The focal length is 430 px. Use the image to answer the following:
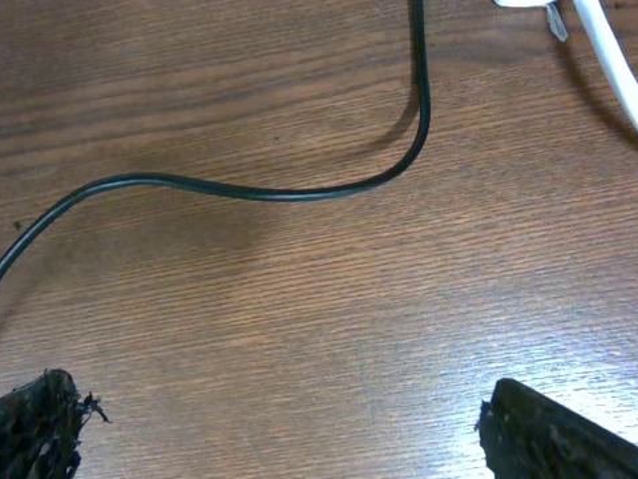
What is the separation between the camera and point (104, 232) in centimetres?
19.7

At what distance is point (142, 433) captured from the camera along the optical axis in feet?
0.626

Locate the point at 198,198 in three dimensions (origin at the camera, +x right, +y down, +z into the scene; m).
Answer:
(-0.057, -0.019, 0.199)

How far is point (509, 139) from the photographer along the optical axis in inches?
8.04

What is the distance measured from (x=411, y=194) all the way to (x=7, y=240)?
0.193m

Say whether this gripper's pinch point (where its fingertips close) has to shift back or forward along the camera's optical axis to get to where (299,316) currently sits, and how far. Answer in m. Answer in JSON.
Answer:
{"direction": "forward", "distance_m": 0.102}

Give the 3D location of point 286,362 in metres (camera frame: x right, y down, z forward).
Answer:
(-0.015, 0.056, 0.195)

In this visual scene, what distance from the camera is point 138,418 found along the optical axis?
0.628ft

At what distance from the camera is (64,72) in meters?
0.203

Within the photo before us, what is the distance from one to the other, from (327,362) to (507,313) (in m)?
0.083

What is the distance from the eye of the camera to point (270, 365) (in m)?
0.194

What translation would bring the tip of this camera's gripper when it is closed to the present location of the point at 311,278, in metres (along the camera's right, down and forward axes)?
(0.004, -0.017, 0.103)

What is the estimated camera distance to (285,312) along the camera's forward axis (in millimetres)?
196

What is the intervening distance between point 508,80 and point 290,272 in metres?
0.135

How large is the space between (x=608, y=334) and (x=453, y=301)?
68mm

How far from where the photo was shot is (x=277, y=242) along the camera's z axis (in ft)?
0.651

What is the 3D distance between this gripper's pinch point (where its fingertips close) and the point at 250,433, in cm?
11.3

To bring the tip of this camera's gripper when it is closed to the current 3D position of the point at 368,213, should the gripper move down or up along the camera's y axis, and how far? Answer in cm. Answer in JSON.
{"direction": "up", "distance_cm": 4.6}

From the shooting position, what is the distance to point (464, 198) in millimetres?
202

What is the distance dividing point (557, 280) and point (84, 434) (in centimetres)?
22.6

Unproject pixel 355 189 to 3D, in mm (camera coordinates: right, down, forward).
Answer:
(14, -20, 170)

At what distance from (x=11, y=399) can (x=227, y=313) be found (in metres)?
0.124
